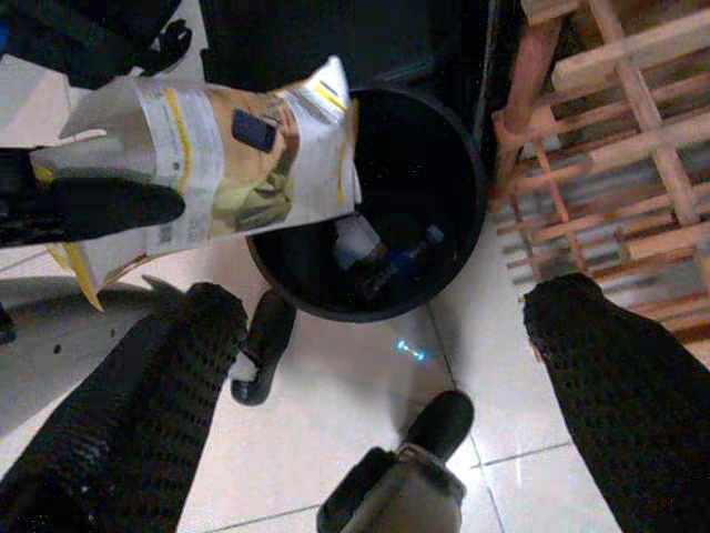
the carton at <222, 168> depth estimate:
0.239 meters
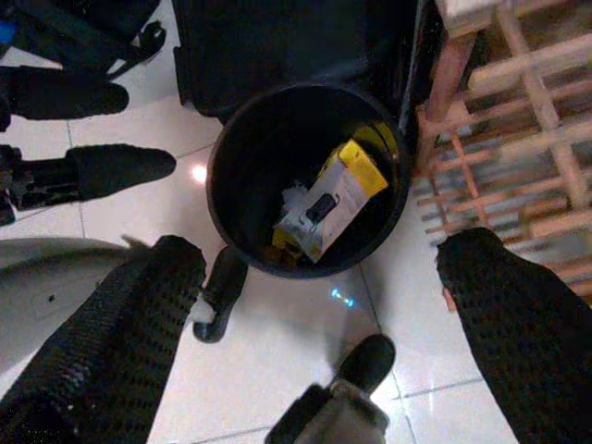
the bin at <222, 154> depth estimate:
0.495 meters
